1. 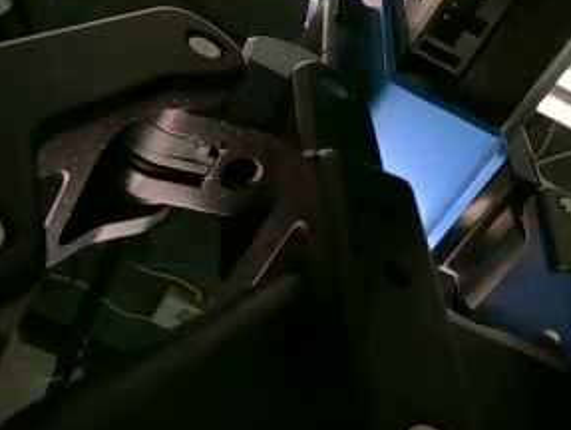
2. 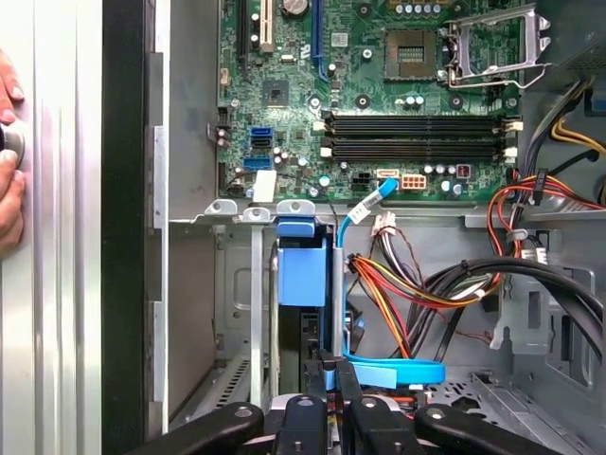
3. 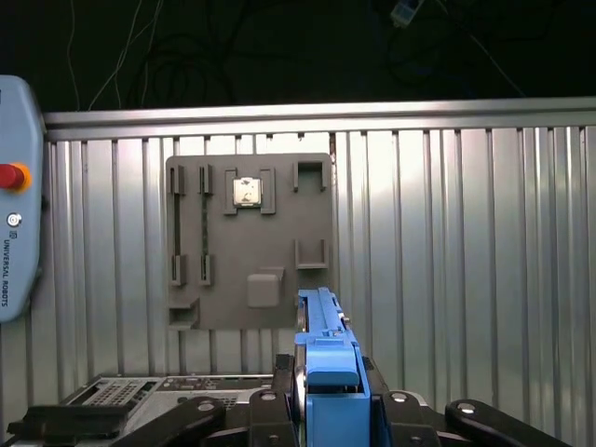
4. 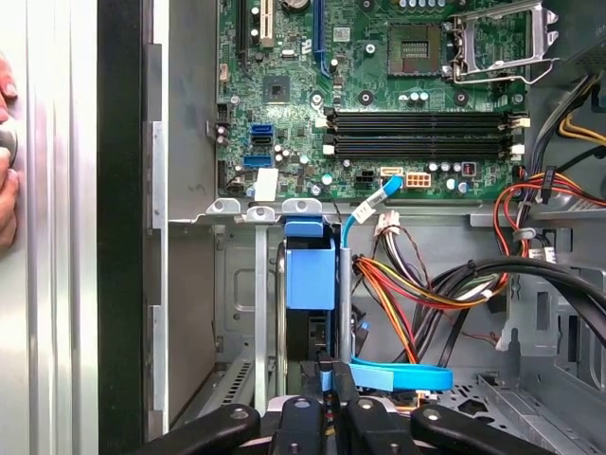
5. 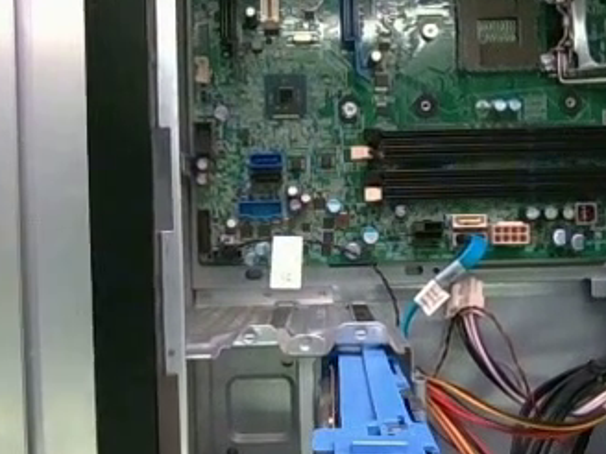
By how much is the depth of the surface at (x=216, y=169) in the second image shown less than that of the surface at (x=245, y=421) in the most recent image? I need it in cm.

7.5 centimetres.

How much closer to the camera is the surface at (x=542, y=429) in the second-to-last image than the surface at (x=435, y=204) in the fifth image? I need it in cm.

14.4 centimetres.

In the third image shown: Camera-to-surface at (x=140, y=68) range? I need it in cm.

132.9 centimetres.

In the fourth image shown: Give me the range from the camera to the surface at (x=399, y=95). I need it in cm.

30.0 centimetres.

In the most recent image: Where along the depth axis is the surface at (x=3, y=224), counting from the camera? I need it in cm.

40.1 centimetres.

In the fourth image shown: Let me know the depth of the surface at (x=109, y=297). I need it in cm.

15.1 centimetres.

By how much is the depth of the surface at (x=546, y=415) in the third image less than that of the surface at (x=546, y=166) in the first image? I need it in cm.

105.5 centimetres.

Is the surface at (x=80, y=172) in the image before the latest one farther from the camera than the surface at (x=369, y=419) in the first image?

Yes.

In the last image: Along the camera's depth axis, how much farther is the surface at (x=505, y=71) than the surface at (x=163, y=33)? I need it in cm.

14.6 centimetres.

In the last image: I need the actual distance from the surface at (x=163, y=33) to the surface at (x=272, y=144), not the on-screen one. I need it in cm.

15.3 centimetres.

